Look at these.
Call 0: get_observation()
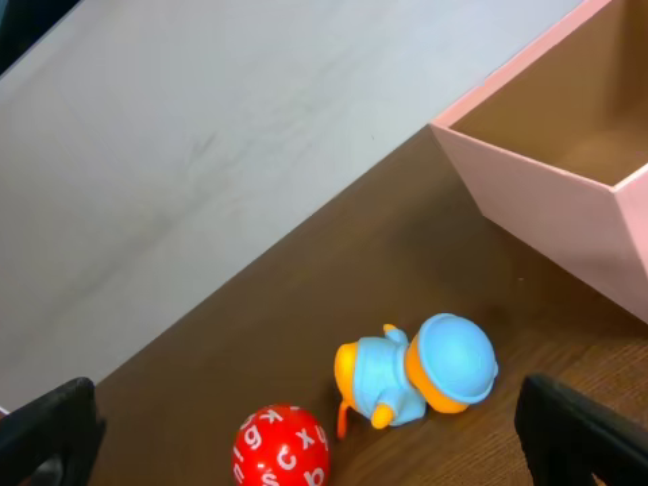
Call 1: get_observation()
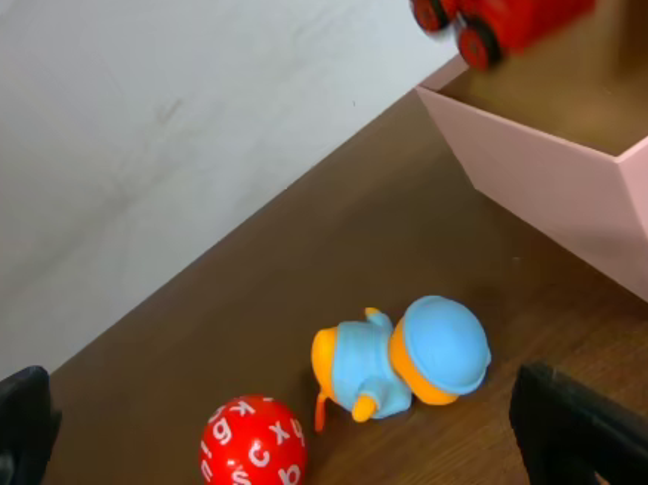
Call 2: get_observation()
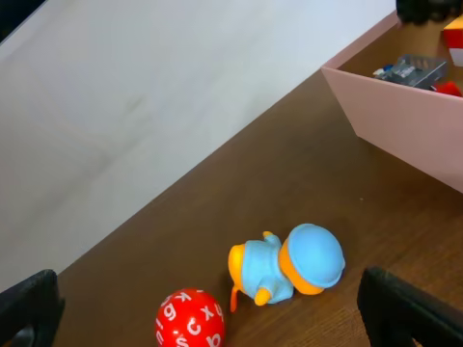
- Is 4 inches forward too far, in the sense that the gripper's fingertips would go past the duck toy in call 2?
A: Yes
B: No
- B
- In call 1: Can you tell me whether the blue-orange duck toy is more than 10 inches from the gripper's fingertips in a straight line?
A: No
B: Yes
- A
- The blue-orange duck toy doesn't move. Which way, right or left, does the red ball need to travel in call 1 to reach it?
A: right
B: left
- A
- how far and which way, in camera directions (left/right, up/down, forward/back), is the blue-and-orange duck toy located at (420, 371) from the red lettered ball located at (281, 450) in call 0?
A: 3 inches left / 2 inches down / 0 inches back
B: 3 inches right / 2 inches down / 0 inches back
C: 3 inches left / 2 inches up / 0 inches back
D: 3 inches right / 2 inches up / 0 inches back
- D
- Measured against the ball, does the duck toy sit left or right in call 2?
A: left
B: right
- B
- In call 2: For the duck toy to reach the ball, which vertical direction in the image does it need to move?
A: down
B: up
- A
